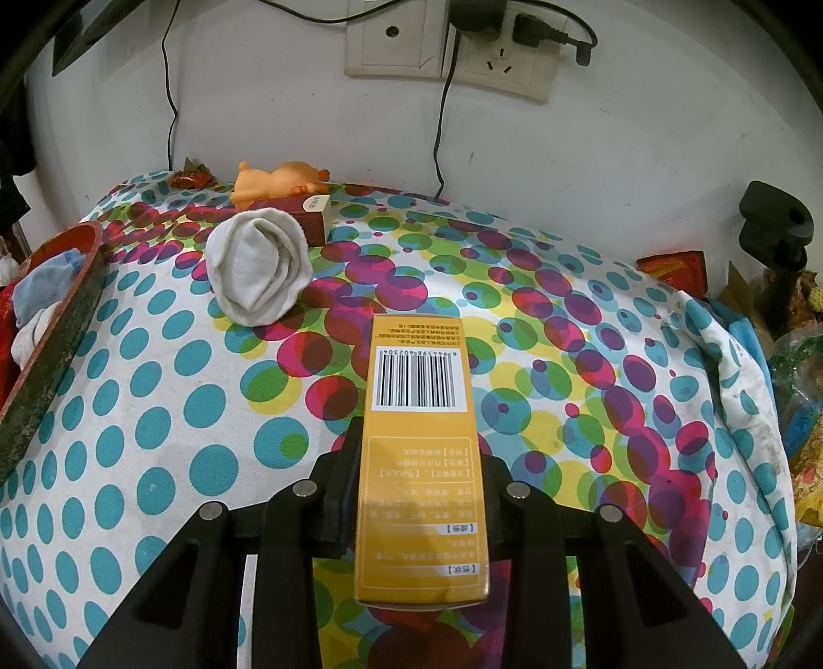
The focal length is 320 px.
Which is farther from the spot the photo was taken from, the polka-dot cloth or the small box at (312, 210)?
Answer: the small box
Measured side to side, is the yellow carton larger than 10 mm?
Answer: yes
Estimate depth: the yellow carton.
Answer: 58 mm
